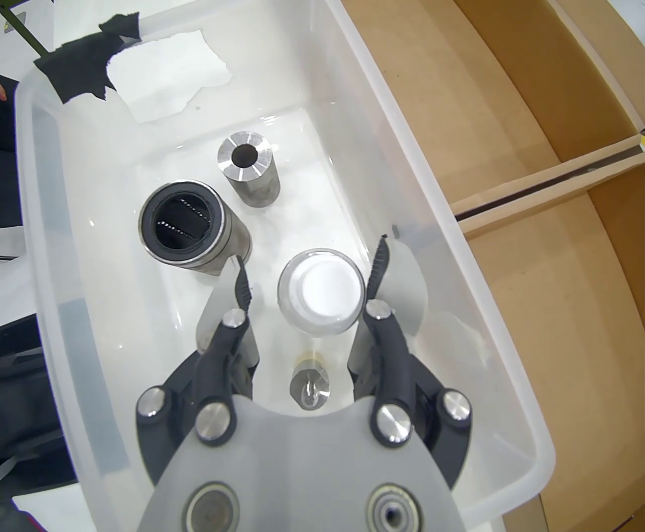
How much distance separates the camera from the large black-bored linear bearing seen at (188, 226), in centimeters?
17 cm.
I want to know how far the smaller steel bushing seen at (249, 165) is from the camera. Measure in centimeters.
17 cm.
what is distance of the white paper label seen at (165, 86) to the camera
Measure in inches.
6 in.
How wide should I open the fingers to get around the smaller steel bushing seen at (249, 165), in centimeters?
4 cm.
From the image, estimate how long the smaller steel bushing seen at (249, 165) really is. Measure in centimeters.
6 cm.
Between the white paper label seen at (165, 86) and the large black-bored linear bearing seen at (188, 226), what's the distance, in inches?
4 in.
